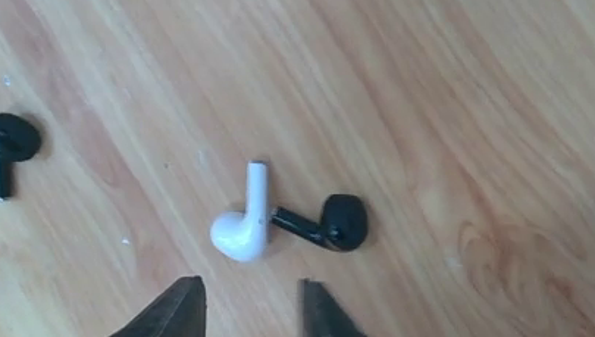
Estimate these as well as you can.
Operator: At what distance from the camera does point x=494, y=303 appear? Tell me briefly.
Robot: 19.8 cm, roughly.
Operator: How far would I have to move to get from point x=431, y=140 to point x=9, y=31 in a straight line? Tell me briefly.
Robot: My estimate is 14.6 cm.
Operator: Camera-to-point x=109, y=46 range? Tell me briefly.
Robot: 21.0 cm or so.
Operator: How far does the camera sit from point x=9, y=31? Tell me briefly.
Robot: Depth: 21.5 cm.
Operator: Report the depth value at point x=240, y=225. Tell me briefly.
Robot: Depth: 19.9 cm.
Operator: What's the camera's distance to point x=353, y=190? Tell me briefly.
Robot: About 20.2 cm.
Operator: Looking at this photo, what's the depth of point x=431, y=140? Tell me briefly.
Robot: The camera is 19.7 cm from point x=431, y=140.
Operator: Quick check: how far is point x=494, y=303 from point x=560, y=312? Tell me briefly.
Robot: Estimated: 2.0 cm.
